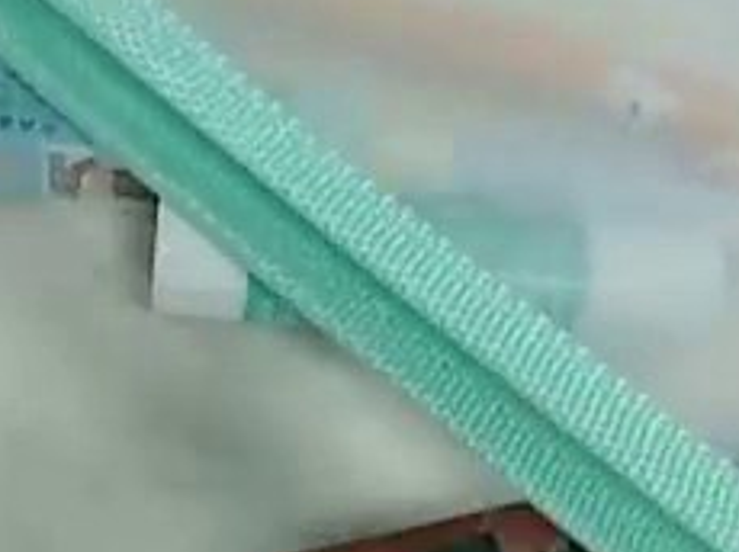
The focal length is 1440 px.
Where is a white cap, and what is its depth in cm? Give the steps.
Pixel: (194, 280)
Endpoints: (152, 257), (241, 266)
Span in pixels = √((241 - 152)² + (266 - 257)²) = 89 px
True span ≈ 1.2 cm
Depth = focal length × true span / span in pixels = 1440 × 1.2 / 89 = 19.4 cm
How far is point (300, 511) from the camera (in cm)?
20.0
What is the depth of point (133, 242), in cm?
21.0
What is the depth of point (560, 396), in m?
0.182
